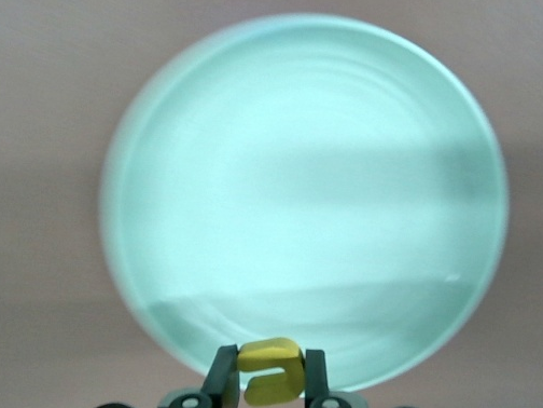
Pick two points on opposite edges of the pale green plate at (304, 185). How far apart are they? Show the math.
Actual span ~ 21.0 cm
Opposite edges: (103, 175), (505, 222)
Span in the image = sqrt((505 - 103)**2 + (222 - 175)**2) = 405 px
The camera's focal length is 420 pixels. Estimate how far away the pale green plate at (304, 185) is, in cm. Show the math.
Depth = focal length * actual span / span in the image = 420 * 21.0 / 405 = 21.8 cm
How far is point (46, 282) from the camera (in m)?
0.236
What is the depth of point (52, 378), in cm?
25.6
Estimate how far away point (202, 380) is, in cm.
26.2
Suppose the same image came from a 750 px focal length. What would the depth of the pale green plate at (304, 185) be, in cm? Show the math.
Depth = focal length * actual span / span in the image = 750 * 21.0 / 405 = 38.9 cm
